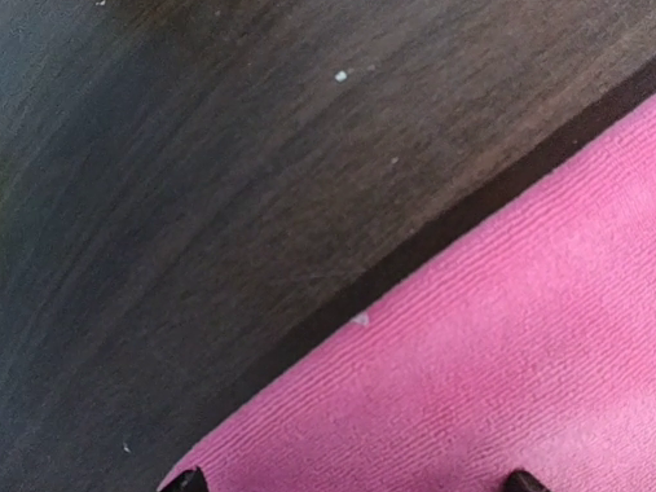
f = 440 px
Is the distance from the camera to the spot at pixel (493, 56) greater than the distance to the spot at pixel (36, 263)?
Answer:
Nope.
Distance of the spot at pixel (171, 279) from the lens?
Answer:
About 4.7 inches.
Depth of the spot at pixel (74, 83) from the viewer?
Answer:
About 5.4 inches.
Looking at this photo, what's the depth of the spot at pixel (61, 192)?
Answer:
About 5.3 inches.
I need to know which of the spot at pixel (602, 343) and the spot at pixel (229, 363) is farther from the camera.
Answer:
The spot at pixel (229, 363).
